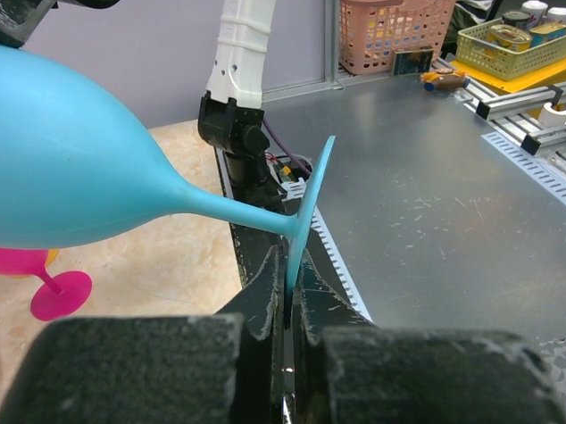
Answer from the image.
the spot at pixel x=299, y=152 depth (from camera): 63 centimetres.
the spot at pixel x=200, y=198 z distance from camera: 13 centimetres.
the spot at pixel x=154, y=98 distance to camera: 76 centimetres.
